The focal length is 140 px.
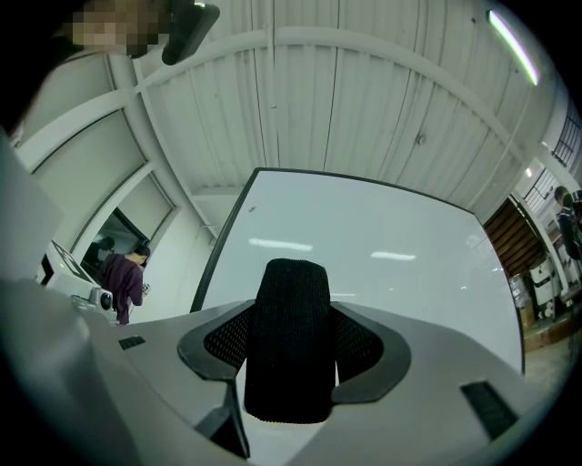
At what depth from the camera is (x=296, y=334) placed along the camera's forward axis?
0.084m

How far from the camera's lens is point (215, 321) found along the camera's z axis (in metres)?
0.068

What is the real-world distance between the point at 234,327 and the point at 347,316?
0.252 ft

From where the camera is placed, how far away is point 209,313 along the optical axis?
78 mm

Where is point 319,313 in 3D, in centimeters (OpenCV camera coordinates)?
(2.1, 6.3, 9.6)

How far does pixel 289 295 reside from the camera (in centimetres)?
9.9

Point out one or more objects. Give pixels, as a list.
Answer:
- black eraser (288, 364)

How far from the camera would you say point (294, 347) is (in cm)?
7.9

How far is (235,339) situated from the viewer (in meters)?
0.076

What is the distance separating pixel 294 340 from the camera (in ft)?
0.267

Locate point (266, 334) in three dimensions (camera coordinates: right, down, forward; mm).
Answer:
(-18, 74, 84)

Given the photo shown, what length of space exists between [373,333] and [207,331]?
3.35 inches

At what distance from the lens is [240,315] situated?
0.087 meters

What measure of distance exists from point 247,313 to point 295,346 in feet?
0.142
